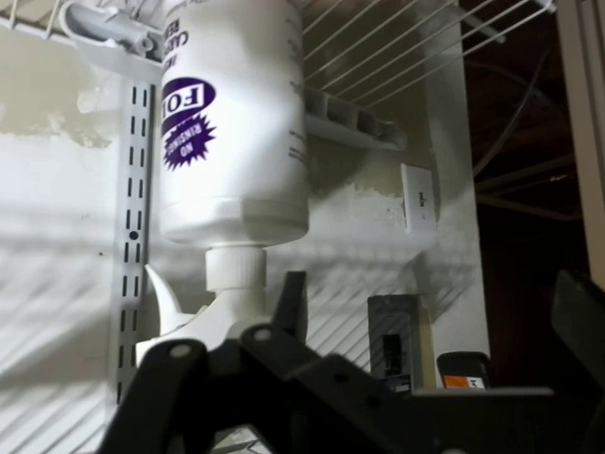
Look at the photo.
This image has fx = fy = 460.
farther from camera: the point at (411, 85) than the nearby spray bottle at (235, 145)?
yes
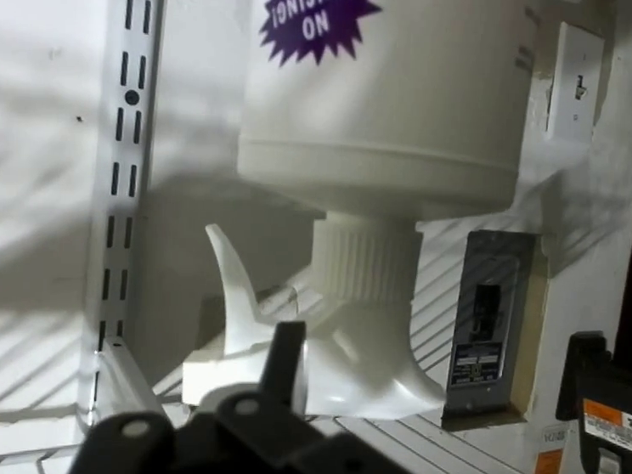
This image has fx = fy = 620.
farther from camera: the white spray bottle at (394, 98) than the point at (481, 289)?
no
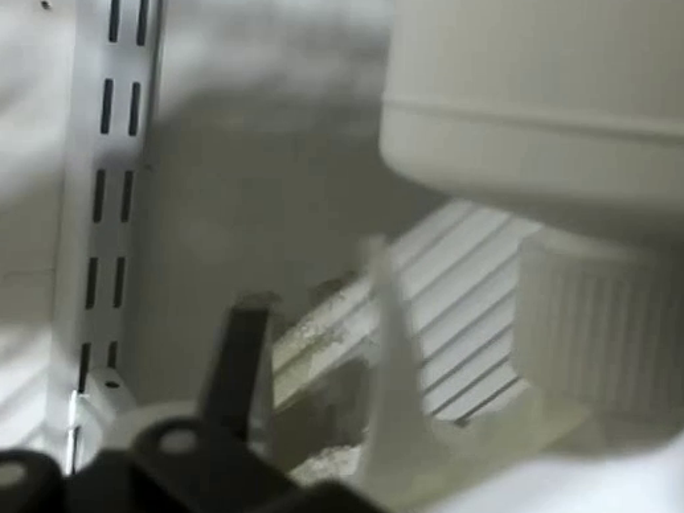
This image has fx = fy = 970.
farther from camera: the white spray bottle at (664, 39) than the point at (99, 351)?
no
